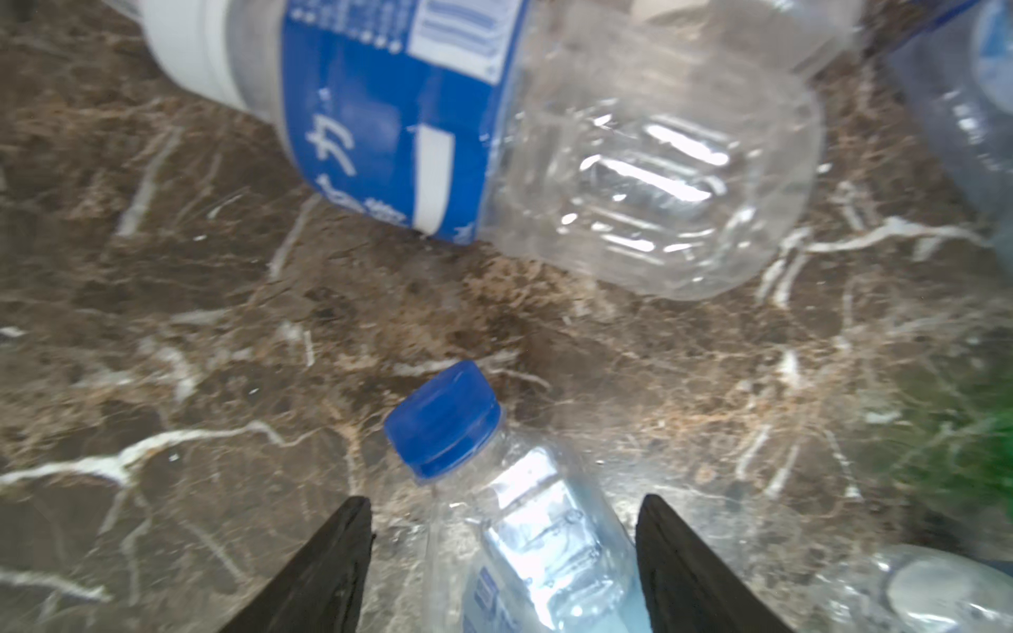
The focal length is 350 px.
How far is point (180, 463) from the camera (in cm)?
13.2
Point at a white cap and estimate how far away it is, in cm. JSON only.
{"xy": [184, 25], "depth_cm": 8.5}
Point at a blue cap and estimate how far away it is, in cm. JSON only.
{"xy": [445, 420], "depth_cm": 9.3}
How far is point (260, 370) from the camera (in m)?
0.13
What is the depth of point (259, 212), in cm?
13.0
